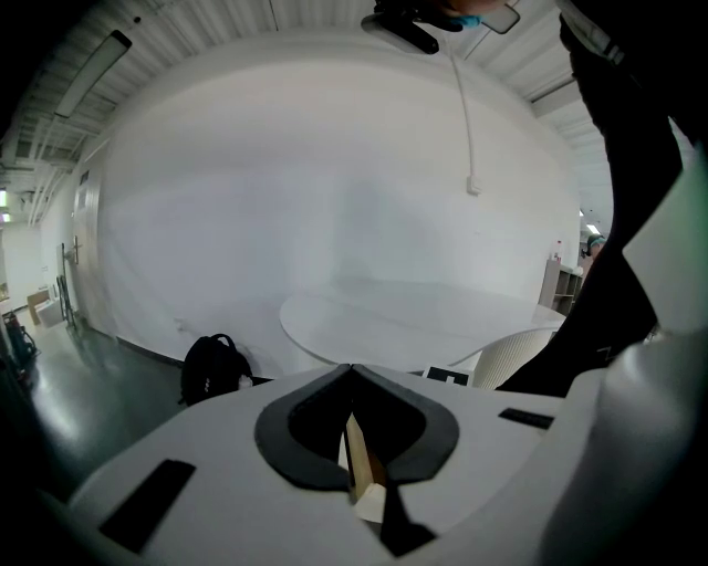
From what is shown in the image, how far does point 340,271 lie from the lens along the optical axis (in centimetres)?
68.0

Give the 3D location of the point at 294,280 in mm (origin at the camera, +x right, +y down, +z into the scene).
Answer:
(-243, -11, 681)

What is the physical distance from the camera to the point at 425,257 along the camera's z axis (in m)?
0.68

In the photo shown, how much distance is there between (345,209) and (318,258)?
0.733 feet

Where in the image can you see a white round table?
[420,315]

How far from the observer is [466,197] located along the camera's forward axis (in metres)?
0.63

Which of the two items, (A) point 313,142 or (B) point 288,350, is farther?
(B) point 288,350

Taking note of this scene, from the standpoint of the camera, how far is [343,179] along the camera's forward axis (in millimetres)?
597

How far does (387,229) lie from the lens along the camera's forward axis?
2.128ft

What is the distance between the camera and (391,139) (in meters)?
0.56

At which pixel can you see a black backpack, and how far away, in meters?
[212,365], 0.604 meters

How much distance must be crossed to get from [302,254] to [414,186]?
21.34 inches

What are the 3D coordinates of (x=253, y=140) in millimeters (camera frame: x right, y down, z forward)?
(-423, -610, 526)

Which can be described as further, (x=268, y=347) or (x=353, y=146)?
(x=268, y=347)

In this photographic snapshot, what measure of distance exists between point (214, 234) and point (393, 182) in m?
0.81

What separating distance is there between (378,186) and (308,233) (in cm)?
34.2

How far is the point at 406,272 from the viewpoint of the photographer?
689 mm

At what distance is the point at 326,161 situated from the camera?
0.58 metres
